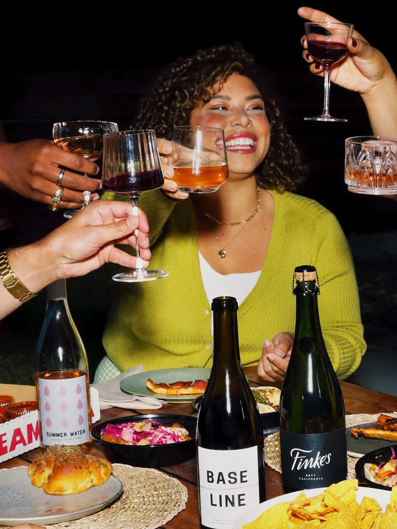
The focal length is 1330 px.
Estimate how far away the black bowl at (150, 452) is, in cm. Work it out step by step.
Opposite edges: (92, 436), (195, 436)
Physical size: about 13.1 cm
Apparent size = 195 - 92 = 103 px
Distance from the camera = focal length * physical size / apparent size = 1330 * 13.1 / 103 = 169.2 cm
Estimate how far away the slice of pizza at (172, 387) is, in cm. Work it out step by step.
Opposite edges: (146, 387), (206, 388)
Physical size: about 8.9 cm
Apparent size = sqrt((206 - 146)^2 + (388 - 387)^2) = 60 px
Distance from the camera = focal length * physical size / apparent size = 1330 * 8.9 / 60 = 197.3 cm
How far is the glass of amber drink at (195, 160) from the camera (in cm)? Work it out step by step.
Opposite edges: (198, 126), (198, 193)
Physical size: about 9.4 cm
Apparent size = 193 - 126 = 67 px
Distance from the camera = focal length * physical size / apparent size = 1330 * 9.4 / 67 = 186.6 cm
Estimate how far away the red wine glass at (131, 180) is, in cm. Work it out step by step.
Opposite edges: (131, 130), (136, 282)
Physical size: about 20.1 cm
Apparent size = sqrt((136 - 131)^2 + (282 - 130)^2) = 152 px
Distance from the camera = focal length * physical size / apparent size = 1330 * 20.1 / 152 = 175.9 cm
